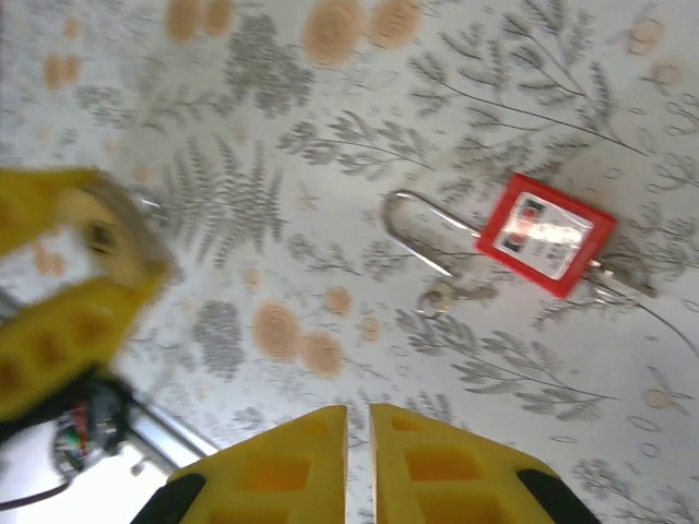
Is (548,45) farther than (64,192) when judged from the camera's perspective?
Yes

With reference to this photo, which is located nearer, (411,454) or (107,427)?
(411,454)

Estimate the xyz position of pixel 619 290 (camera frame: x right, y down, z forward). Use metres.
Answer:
(0.115, 0.013, 0.183)

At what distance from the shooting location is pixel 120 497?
42.1 centimetres

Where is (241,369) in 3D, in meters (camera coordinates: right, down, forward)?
(-0.082, 0.079, 0.314)

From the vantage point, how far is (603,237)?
0.547 feet

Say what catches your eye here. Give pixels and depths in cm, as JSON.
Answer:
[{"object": "padlock", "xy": [549, 235], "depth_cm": 17.8}]

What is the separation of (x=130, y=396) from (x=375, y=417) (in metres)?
0.394

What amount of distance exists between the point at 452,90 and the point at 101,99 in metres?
0.342

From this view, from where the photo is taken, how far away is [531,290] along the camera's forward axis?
0.202 metres

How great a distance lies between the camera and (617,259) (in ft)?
0.599

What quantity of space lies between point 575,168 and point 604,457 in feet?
0.428

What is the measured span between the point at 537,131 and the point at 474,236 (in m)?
0.057

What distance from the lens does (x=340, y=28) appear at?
25.0 centimetres

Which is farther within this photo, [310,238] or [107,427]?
[107,427]

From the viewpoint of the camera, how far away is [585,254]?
17.0cm

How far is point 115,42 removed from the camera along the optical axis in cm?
37.6

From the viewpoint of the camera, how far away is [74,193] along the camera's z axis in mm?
115
